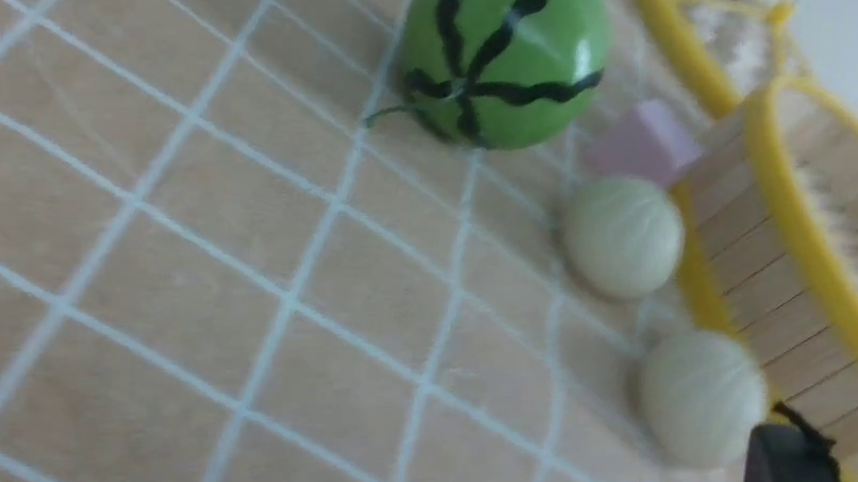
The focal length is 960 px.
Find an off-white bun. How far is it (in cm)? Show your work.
Pixel: (624, 235)
Edges: (587, 182), (658, 288)
Size in pixels = √((658 − 587)² + (288 − 182)²) = 128 px
Physical size ≈ 5.0 cm
Depth = focal length × physical size / size in pixels = 960 × 5.0 / 128 = 37.5 cm
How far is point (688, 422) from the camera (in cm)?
34.1
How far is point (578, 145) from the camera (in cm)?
43.2
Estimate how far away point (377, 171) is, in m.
0.309
